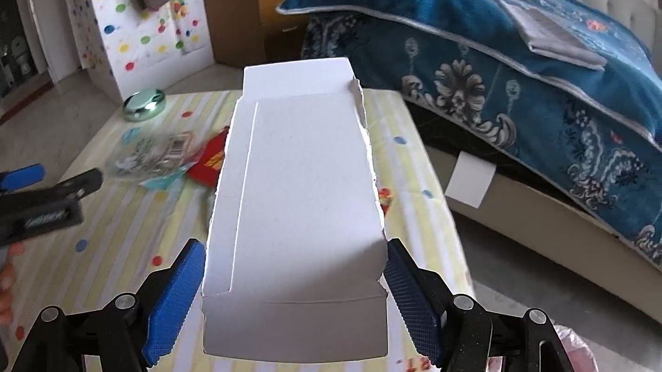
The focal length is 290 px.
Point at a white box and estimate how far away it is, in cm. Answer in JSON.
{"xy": [298, 252], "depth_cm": 10.8}
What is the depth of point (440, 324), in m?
0.062
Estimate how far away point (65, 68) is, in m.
2.023
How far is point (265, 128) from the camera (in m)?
0.149
